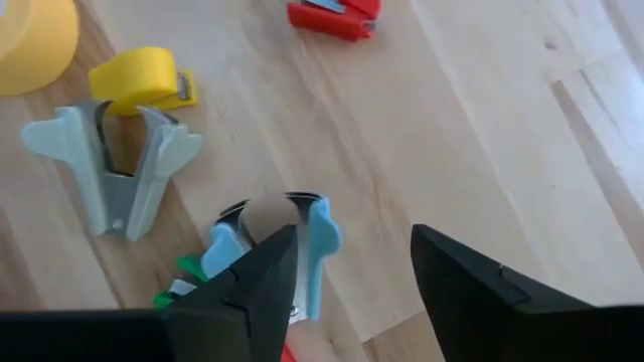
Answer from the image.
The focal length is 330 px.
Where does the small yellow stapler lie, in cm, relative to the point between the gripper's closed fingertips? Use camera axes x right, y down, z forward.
(-8.3, -5.6, 1.6)
